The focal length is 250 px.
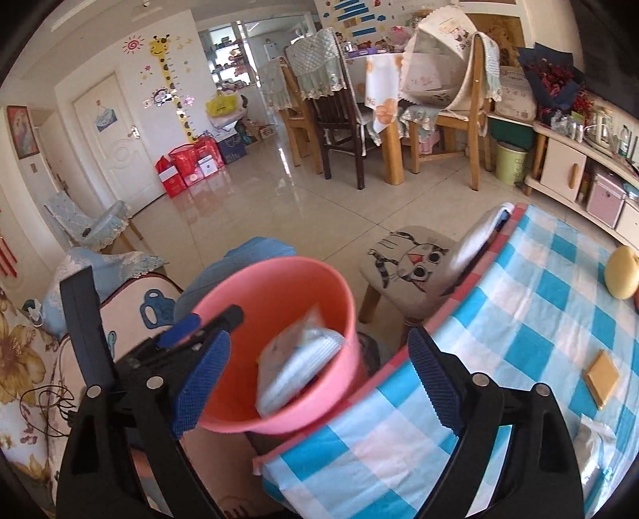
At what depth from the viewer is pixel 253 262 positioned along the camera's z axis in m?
0.42

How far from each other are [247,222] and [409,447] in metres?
1.48

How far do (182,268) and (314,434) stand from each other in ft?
4.59

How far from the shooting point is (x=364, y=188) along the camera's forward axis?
1412 millimetres

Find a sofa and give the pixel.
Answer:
(23,359)

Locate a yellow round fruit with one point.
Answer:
[620,278]

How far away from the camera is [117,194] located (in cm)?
220.3

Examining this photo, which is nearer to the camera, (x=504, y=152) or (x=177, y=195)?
(x=504, y=152)

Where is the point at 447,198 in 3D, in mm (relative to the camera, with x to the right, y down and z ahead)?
(681, -359, 1176)

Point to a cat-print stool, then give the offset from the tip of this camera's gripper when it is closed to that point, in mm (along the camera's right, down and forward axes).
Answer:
(411, 255), offset (226, -60, 462)

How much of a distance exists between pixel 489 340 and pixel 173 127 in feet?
10.94

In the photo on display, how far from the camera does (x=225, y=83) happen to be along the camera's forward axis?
2416 millimetres

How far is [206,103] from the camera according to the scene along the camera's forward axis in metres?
2.34

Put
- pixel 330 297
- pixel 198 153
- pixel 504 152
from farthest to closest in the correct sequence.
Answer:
pixel 198 153, pixel 504 152, pixel 330 297

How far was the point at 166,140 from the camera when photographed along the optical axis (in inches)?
89.66

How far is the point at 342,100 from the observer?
1.05m

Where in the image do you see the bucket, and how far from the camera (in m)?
(280, 280), 0.324 m

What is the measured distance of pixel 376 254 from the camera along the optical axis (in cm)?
62.3

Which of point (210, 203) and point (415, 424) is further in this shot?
point (210, 203)

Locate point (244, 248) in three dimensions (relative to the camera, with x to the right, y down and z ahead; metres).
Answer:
(-0.137, -0.029, 0.424)

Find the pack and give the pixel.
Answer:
[295,359]

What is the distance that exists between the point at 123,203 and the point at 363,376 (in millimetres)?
2218
